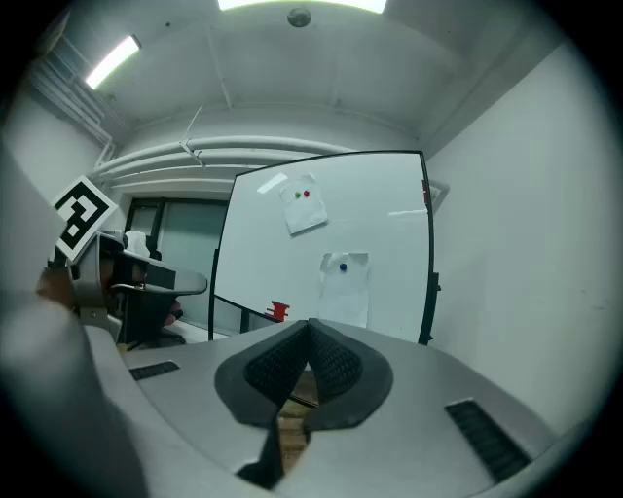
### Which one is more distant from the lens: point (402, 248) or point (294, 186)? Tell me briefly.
That's point (294, 186).

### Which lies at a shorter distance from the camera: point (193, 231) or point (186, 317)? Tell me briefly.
Point (186, 317) is closest.

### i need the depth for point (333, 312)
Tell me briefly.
About 0.59m from the camera.

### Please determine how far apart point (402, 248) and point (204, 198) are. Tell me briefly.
Looks like 2.44m.

